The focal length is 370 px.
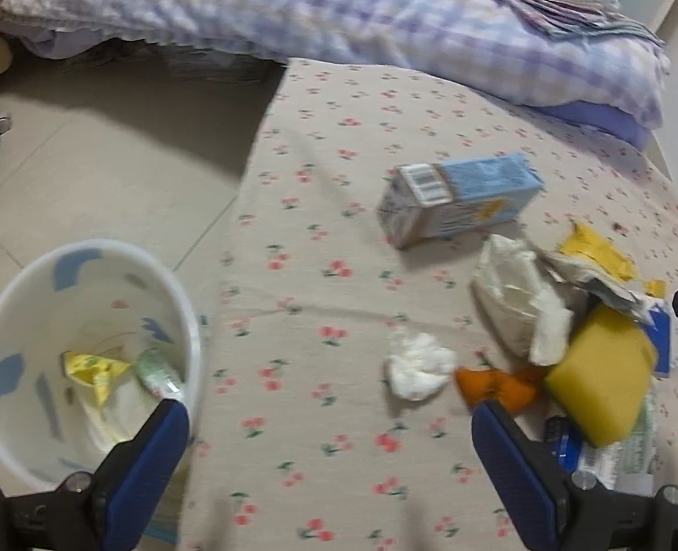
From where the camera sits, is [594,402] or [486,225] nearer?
[594,402]

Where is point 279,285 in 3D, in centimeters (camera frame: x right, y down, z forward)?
(-3.7, 0.6, 22.9)

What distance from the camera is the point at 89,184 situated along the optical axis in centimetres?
62.0

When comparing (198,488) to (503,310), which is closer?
(198,488)

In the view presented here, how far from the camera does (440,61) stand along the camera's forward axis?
374 mm

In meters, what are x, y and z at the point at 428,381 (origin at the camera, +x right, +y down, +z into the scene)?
(0.049, 0.056, 0.190)

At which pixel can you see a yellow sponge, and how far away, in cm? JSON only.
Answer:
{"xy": [600, 374], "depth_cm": 16.2}

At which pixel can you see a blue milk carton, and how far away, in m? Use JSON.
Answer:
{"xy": [456, 197], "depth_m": 0.212}

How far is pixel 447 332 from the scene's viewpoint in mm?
220

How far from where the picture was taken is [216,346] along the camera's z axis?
208 mm

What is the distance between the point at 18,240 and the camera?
53.4cm

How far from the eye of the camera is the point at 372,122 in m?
0.314

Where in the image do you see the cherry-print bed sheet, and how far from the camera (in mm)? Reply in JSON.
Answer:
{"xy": [320, 263], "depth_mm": 239}

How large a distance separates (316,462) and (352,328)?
0.080 meters

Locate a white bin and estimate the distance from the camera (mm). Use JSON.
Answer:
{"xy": [89, 359], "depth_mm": 276}

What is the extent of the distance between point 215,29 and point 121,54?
689 mm

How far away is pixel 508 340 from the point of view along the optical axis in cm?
21.6

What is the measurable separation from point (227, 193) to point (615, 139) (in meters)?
0.639

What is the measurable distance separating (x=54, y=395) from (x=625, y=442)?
0.474 meters

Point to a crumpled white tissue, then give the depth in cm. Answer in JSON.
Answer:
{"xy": [420, 368], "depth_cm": 19.1}

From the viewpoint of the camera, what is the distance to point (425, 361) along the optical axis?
0.193m

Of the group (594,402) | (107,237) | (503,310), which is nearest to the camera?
(594,402)
